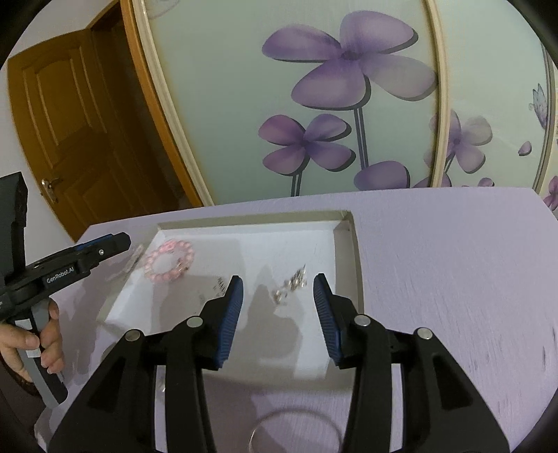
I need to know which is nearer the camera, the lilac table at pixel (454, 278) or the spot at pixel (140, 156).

the lilac table at pixel (454, 278)

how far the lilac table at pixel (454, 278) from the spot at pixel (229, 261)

about 0.257 m

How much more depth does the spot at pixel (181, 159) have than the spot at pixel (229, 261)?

about 0.399 m

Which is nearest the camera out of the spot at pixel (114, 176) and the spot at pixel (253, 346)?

the spot at pixel (253, 346)

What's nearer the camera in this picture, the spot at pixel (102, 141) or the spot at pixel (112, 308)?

the spot at pixel (112, 308)

